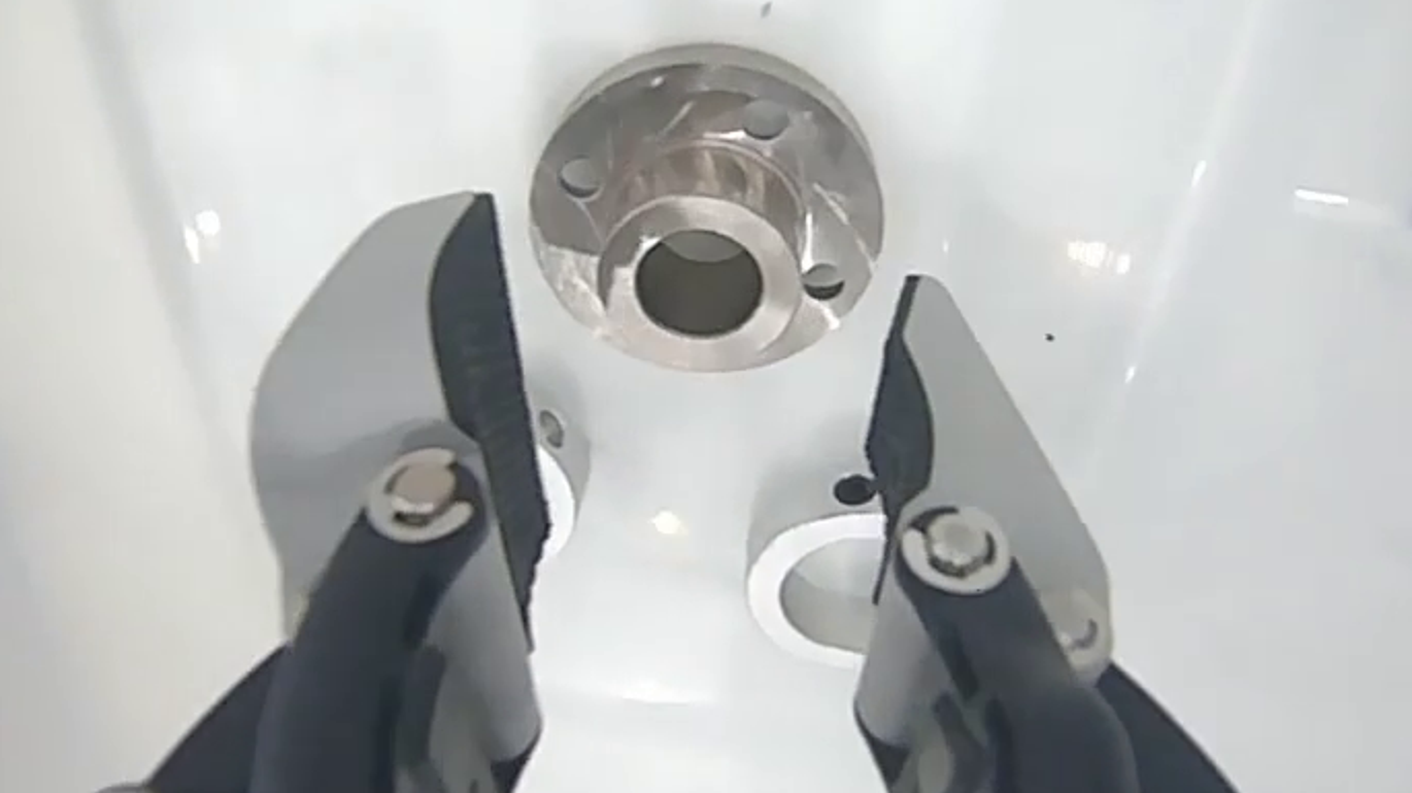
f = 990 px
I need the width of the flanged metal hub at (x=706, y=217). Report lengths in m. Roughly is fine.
0.05
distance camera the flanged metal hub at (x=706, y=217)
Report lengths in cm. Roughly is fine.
14
